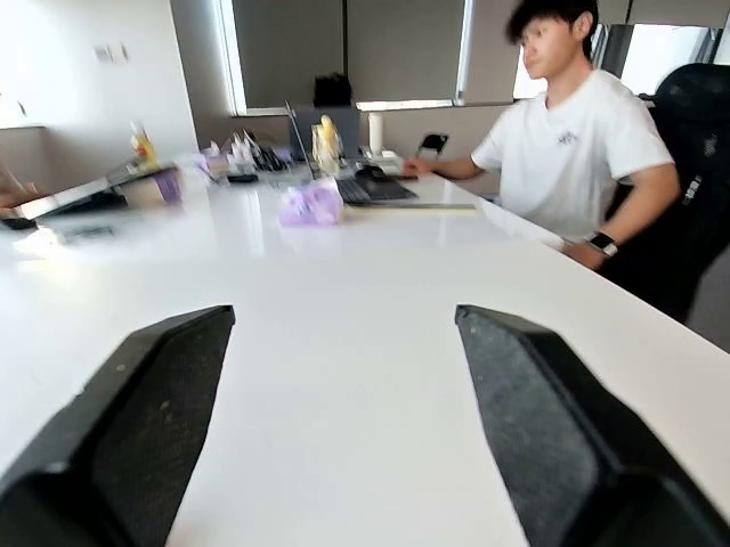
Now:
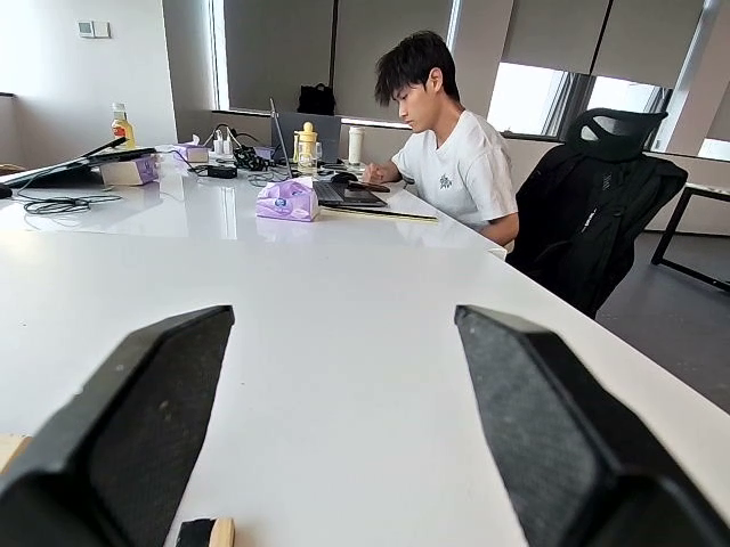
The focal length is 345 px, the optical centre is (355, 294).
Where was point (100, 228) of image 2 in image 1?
[125, 255]
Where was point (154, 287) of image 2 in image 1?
hidden
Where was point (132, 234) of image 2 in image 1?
[157, 258]
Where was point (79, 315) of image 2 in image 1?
hidden
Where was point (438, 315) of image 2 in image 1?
hidden
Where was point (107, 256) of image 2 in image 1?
[132, 287]
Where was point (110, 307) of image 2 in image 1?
hidden
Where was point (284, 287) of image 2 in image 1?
[313, 307]
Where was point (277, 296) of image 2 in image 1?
[307, 319]
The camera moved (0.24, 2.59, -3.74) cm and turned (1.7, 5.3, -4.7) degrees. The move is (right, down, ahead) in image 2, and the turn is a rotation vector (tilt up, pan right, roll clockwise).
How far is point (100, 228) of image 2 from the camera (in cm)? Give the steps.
In image 1: (125, 255)
Lens distortion: small
Corrected for the turn = (125, 255) rotated by (-1.7, -5.3, 4.7) degrees = (81, 242)
Disparity in x = 81 − 100 = -19 px
Pixels from centre = 81 − 355 = -274 px
Depth = (focal length × move right − pixels from centre × move ahead) ÷ disparity = (345 × 0.24 − (-274) × (-3.74)) ÷ (-19) = (82.8 − 1024.76) ÷ (-19) = -941.96 ÷ (-19) = 49.6 cm
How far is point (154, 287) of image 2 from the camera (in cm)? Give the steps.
In image 1: hidden, so can't triangulate
Depth by eye ≈ 35.4 cm
